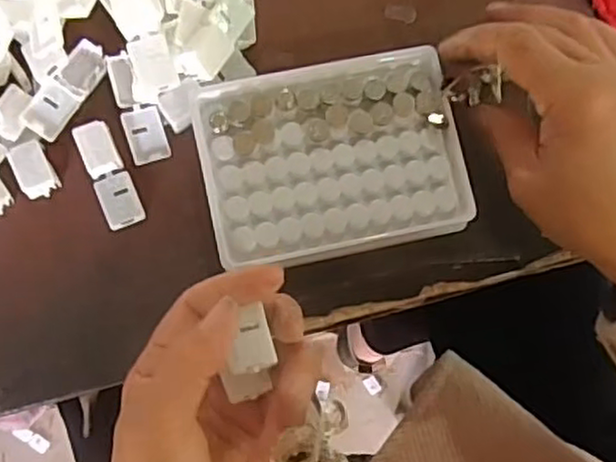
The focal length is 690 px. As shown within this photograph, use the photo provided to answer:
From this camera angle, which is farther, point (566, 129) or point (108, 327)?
point (108, 327)

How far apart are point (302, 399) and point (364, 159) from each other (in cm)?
14.0

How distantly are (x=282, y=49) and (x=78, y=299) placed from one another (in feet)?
0.57

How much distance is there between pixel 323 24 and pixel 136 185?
139 millimetres

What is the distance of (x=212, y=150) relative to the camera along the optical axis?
0.35 m

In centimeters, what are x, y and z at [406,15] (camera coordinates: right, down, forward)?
(5.6, -12.0, 39.7)

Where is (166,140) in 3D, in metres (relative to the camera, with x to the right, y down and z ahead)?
(-0.075, -0.047, 0.373)

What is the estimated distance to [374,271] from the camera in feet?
1.20

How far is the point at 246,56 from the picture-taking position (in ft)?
1.26

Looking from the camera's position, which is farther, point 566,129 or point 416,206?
point 416,206

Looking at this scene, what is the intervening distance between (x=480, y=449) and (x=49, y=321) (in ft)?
0.86

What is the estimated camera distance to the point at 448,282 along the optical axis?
0.37m

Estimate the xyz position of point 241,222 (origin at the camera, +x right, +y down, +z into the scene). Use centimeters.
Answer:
(-3.3, -0.4, 34.5)

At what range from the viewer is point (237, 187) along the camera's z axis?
348 millimetres

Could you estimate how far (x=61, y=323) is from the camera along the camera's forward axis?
0.35 metres

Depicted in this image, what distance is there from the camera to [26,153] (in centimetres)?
35.9

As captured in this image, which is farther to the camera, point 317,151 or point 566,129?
point 317,151

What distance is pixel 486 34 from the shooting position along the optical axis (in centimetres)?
32.4

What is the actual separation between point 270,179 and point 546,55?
0.14 m

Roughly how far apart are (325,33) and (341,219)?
11.5 cm

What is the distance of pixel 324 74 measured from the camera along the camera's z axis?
362 millimetres
